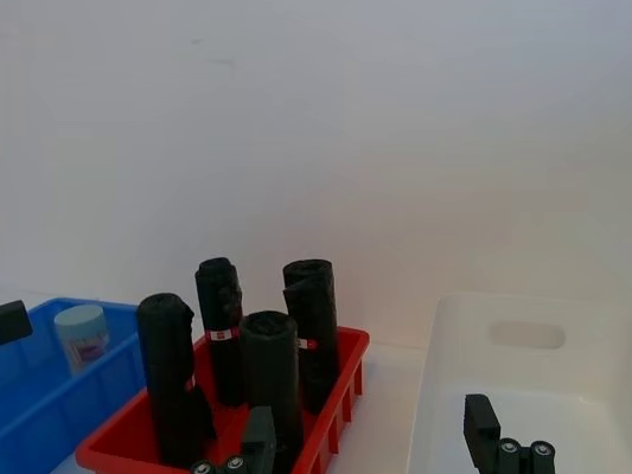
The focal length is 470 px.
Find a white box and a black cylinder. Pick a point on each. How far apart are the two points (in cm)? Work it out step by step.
White box: at (575, 376), depth ≈ 48.7 cm
Black cylinder: at (269, 331), depth ≈ 33.5 cm
Difference across the image ≈ 29.9 cm
Depth difference = 48.7 - 33.5 = 15.2 cm
Total distance = sqrt(difference across the image^2 + depth difference^2) = sqrt(29.9^2 + 15.2^2) = 33.5 cm
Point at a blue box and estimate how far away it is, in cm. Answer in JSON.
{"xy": [40, 410], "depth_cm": 40.1}
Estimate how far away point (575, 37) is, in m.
0.439
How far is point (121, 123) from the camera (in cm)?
61.5
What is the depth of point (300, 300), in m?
0.431
